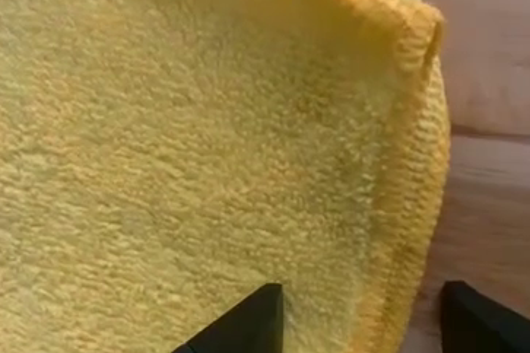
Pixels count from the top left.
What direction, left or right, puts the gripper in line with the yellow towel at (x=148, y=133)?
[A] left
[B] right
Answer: A
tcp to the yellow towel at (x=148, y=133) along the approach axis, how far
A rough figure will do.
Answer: 1 cm
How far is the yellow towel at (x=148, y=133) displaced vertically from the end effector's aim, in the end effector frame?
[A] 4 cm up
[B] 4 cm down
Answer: A
